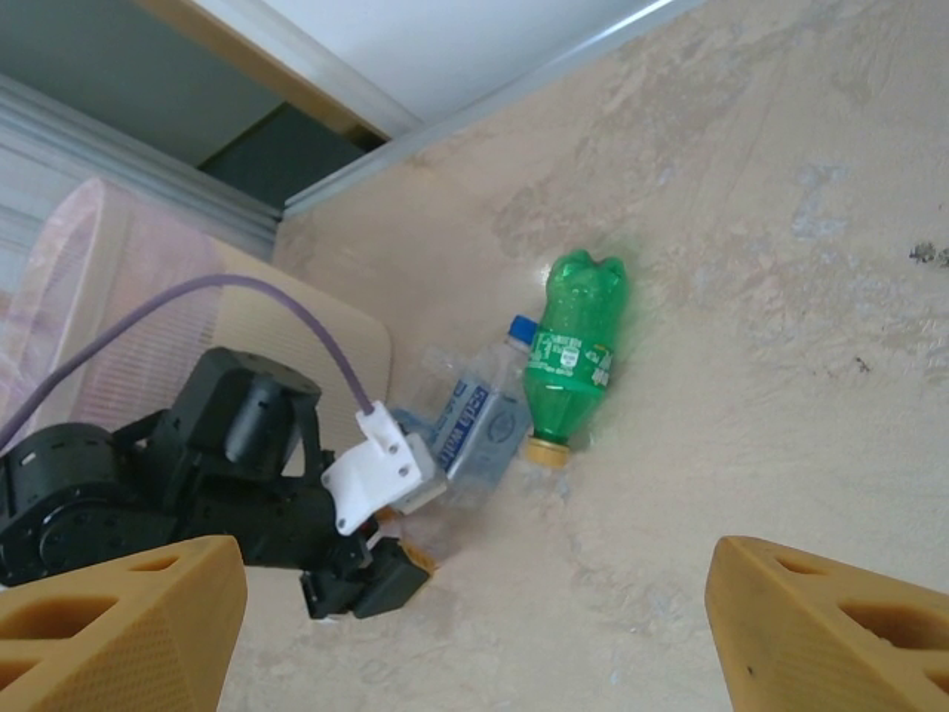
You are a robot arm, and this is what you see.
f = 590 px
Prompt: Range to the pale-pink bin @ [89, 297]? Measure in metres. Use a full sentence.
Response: Along the camera's viewing axis, the pale-pink bin @ [89, 297] is 0.387 m out.

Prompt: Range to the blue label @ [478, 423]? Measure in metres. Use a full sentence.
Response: Along the camera's viewing axis, the blue label @ [478, 423] is 0.451 m out.

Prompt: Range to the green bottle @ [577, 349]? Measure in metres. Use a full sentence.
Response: Along the camera's viewing axis, the green bottle @ [577, 349] is 0.411 m out.

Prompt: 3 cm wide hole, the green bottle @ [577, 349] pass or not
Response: no

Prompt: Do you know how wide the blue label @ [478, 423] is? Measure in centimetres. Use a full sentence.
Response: The real-world width of the blue label @ [478, 423] is close to 6.7 cm.

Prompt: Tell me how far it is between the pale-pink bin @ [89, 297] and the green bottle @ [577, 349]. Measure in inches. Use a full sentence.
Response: The pale-pink bin @ [89, 297] and the green bottle @ [577, 349] sit about 13.1 in from each other.

